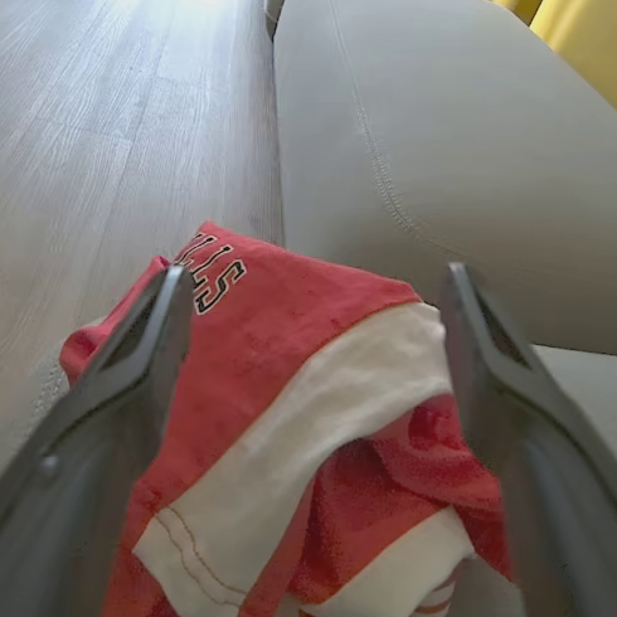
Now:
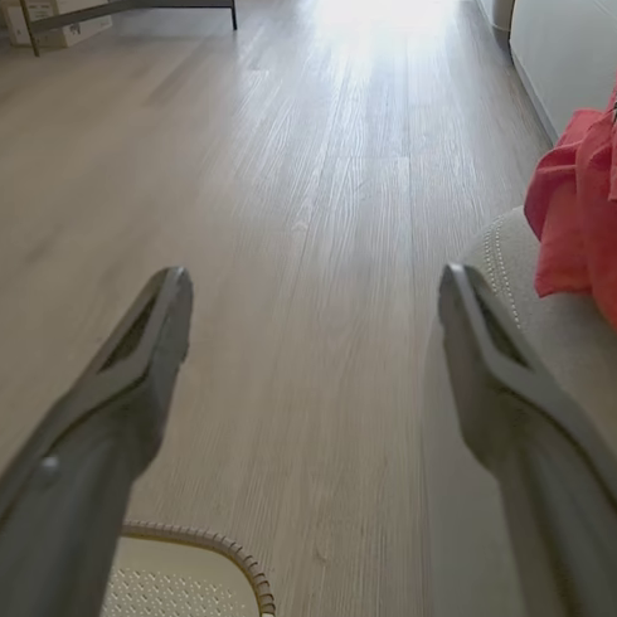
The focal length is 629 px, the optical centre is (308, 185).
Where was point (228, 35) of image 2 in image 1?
out of view
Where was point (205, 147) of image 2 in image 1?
out of view
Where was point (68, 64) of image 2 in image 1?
out of view
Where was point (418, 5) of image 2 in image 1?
out of view
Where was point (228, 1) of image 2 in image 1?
out of view
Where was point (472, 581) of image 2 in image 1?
out of view
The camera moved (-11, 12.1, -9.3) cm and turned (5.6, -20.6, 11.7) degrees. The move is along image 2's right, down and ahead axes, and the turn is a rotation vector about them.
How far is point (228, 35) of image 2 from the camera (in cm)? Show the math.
In image 1: out of view, so can't triangulate
Depth by eye ≈ 239.8 cm
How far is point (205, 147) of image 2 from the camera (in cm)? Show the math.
In image 1: out of view, so can't triangulate
Depth by eye ≈ 148.6 cm
